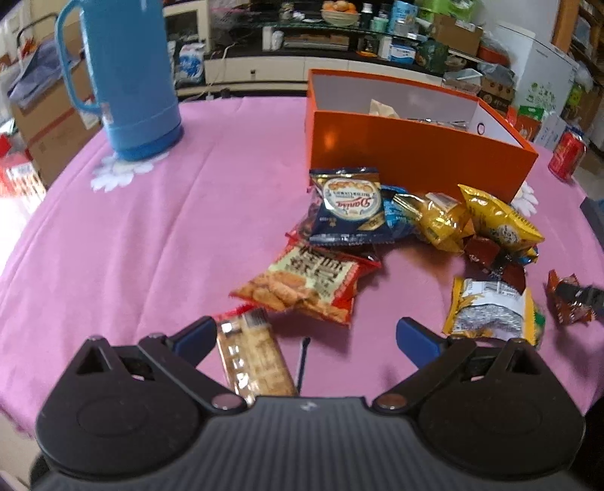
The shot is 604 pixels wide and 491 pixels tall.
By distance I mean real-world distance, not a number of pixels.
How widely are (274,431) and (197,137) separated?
0.440 metres

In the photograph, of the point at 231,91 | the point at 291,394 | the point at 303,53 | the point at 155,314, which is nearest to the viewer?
the point at 291,394

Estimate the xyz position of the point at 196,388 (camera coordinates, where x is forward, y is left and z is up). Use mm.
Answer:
(63, 30, -36)

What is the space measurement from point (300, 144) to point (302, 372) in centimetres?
30.7

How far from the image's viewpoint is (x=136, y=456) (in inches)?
1.41

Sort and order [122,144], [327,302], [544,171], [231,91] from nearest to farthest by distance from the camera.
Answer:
[327,302] < [122,144] < [544,171] < [231,91]

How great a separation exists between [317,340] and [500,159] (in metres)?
0.282

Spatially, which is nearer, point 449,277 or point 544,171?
point 449,277

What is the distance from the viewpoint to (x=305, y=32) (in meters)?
1.255

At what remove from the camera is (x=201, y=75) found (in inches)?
51.34

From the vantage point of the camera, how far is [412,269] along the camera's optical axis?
25.7cm

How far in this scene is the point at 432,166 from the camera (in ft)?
0.900

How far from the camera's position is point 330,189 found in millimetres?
237

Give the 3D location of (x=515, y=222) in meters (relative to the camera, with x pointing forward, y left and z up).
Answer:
(0.192, -0.173, 0.025)

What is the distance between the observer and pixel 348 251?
229 millimetres

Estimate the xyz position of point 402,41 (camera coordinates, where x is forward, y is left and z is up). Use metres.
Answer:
(1.203, -0.516, 1.182)

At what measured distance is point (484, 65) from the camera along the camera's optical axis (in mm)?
1195

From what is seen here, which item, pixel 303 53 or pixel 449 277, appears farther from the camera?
pixel 303 53

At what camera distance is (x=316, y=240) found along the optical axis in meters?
0.222

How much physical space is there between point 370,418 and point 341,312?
134 millimetres

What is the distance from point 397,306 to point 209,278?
166mm

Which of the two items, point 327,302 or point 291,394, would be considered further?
point 327,302

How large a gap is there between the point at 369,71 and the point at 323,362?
5.156 feet
